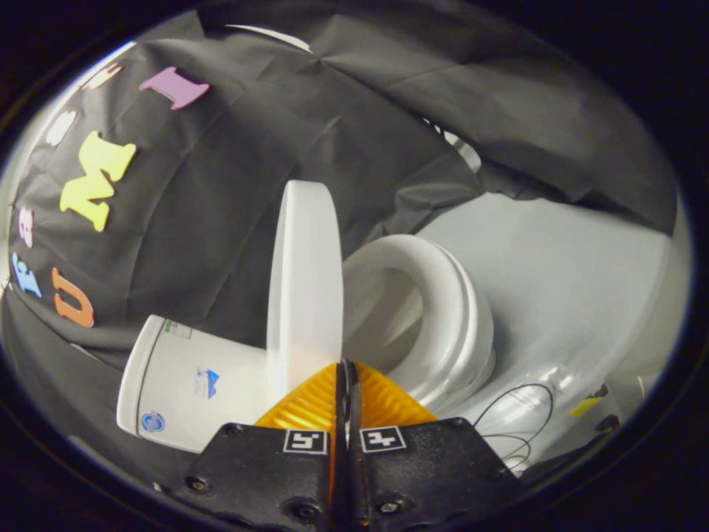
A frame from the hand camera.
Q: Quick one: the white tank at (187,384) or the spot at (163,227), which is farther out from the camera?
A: The spot at (163,227) is further away.
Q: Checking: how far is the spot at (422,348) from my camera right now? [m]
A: Its depth is about 0.270 metres.
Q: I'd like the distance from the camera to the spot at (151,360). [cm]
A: 30.6 centimetres or so.
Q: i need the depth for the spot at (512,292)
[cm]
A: It's roughly 55.6 centimetres from the lens.
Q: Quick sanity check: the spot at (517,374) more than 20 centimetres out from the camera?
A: Yes
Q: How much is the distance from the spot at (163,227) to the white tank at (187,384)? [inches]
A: About 28.2 inches apart.
